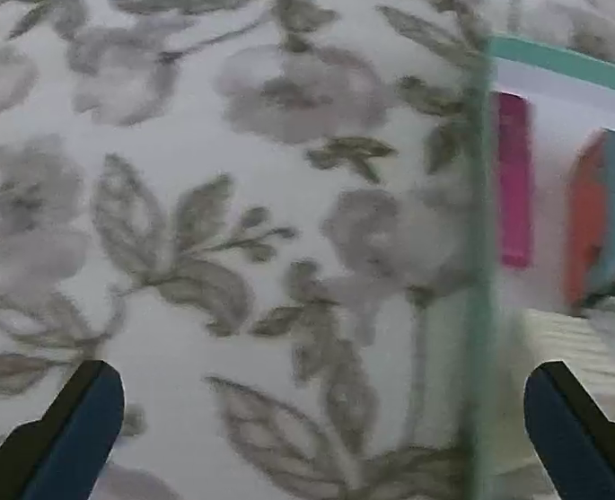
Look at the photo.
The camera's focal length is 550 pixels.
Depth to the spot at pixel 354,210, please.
22 centimetres or so.
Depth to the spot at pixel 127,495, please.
17 centimetres or so.
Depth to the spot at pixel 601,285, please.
18 centimetres or so.
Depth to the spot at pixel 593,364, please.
15 centimetres or so.
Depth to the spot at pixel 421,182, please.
22 centimetres or so.
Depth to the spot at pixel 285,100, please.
23 centimetres or so.
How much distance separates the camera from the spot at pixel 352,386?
It's 19 centimetres away.
